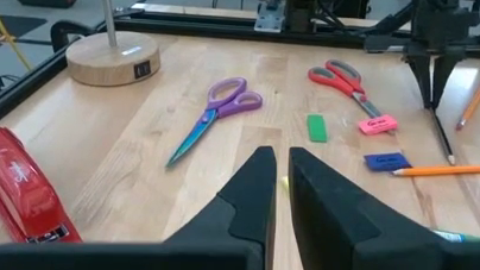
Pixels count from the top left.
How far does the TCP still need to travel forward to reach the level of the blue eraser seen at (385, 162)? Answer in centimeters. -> Approximately 27.1 centimeters.
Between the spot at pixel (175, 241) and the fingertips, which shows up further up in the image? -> The fingertips are further up in the image.
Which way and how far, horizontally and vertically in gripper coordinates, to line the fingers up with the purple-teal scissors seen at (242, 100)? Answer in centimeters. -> Go 1.8 centimeters left and 12.7 centimeters down.
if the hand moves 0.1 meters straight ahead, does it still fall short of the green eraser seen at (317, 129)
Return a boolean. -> True
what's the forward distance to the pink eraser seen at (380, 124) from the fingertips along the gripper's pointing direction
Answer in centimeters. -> About 33.9 centimeters along the axis.
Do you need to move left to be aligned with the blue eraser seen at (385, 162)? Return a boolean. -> False
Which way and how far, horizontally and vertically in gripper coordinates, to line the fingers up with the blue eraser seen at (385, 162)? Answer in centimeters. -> The gripper should go 13.8 centimeters right and 15.0 centimeters down.
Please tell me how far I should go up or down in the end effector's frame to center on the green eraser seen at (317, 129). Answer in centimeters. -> Go 14.0 centimeters down.
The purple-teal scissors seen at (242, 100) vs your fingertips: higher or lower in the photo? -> In the photo, the purple-teal scissors seen at (242, 100) appears higher than the fingertips.
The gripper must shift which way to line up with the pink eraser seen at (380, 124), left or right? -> Right, judging by the image.
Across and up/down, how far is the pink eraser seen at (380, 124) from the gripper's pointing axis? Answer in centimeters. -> In the gripper's frame, pointing the fingers straight at the pink eraser seen at (380, 124) calls for a shift of 15.3 centimeters right and 13.6 centimeters down.
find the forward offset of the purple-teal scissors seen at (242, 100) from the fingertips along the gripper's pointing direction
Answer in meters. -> 0.400 meters or so.
